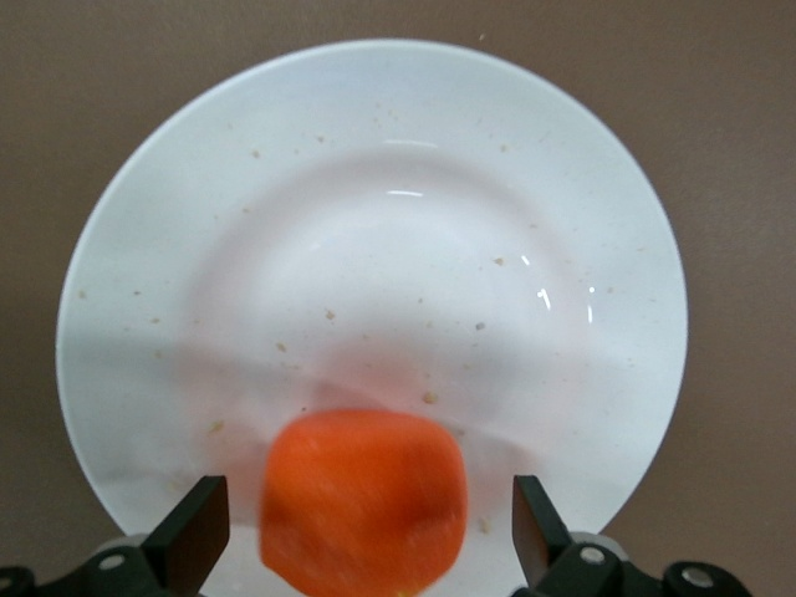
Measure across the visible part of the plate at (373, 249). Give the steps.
Real span ≈ 21.5 cm
Edge pixels: (59, 319), (687, 319)
Span in pixels = 687 − 59 = 628 px
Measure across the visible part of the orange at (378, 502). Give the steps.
Real span ≈ 6.9 cm
Edge pixels: (261, 502), (467, 502)
Span in pixels = 467 − 261 = 206 px
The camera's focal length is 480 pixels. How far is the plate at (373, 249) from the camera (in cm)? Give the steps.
Distance from the camera = focal length × real span ÷ span in pixels = 480 × 21.5 ÷ 628 = 16.4 cm
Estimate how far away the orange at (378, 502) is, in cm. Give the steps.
Distance from the camera = focal length × real span ÷ span in pixels = 480 × 6.9 ÷ 206 = 16.1 cm
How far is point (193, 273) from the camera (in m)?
0.166
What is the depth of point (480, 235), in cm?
18.1
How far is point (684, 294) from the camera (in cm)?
17.3
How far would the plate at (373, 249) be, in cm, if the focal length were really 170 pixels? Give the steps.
Distance from the camera = focal length × real span ÷ span in pixels = 170 × 21.5 ÷ 628 = 5.8 cm
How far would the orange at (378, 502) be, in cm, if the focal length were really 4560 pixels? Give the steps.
Distance from the camera = focal length × real span ÷ span in pixels = 4560 × 6.9 ÷ 206 = 152.7 cm
